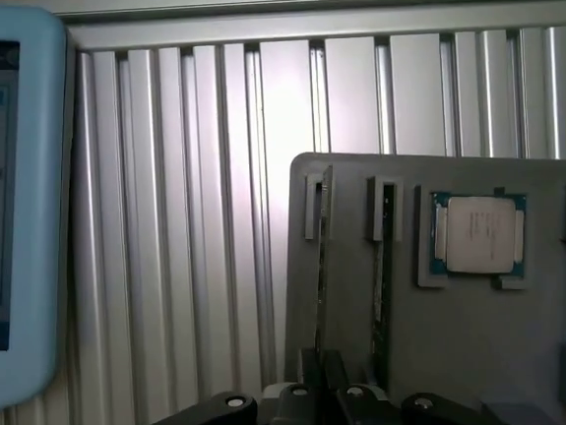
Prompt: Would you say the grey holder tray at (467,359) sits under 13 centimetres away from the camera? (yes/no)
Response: No

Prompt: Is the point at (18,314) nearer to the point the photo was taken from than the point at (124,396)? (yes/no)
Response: Yes

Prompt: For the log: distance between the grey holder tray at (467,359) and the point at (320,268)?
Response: Roughly 10.2 centimetres in a straight line.

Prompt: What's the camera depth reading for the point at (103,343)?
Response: Around 23.7 centimetres.

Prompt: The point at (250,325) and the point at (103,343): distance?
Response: 9.1 centimetres or so.

